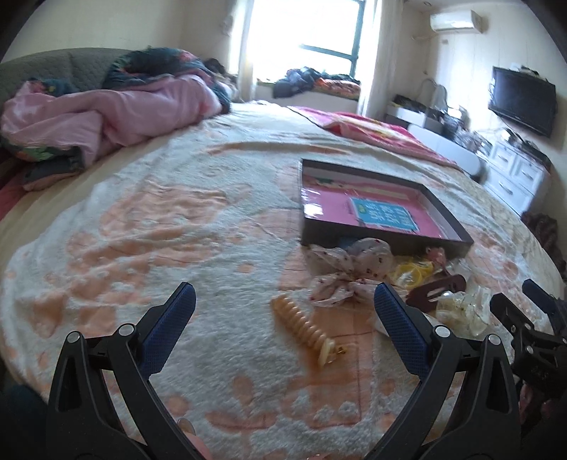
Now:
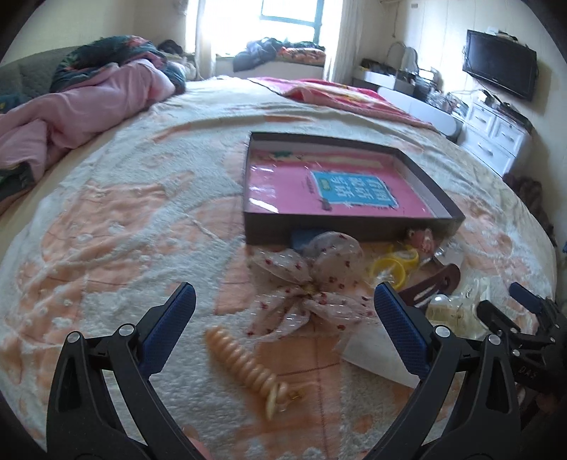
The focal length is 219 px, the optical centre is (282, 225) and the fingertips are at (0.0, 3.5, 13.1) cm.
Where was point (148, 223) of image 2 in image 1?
[215, 219]
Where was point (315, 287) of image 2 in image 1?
[355, 276]
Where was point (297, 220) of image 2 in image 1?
[342, 229]
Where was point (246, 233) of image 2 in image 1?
[302, 235]
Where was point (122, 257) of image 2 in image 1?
[192, 241]
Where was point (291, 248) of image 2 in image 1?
[339, 247]
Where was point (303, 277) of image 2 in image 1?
[348, 266]
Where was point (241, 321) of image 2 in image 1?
[300, 295]
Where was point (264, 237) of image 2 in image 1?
[317, 239]
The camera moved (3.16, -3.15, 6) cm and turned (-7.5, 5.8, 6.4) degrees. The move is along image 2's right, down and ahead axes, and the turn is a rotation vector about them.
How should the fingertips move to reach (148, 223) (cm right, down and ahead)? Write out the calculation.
In image 1: (215, 219)
Lens distortion: too large to triangulate
Estimated depth ≈ 22.4 cm
Right of the camera ≈ -15.9 cm
Down from the camera ≈ -0.3 cm
From the fingertips = (right, down, depth) − fingertips = (-15.9, -0.3, 22.4) − (0.0, 3.5, 13.1) = (-15.9, -3.8, 9.3) cm
Would closing now pinch that exact spot? no
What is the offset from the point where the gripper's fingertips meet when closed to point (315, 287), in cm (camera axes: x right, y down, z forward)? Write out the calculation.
In image 1: (355, 276)
Lens distortion: small
Without the rotation = (355, 276) rotated by (7.5, -5.8, -6.4) degrees = (333, 239)
Shift in y = 239 − 287 = -48 px
Pixels from centre = 239 − 225 = 14 px
Depth = (focal length × move down − pixels from centre × move ahead) / shift = (219 × (-3.15) − 14 × 6) / (-48) = (-689.85 − 84) / (-48) = -773.85 / (-48) = 16.1 cm
Right of the camera ≈ 2.5 cm
Down from the camera ≈ 4.7 cm
From the fingertips = (right, down, depth) − fingertips = (2.5, 4.7, 16.1) − (0.0, 3.5, 13.1) = (2.5, 1.2, 3.0) cm
Would closing now pinch that exact spot? no
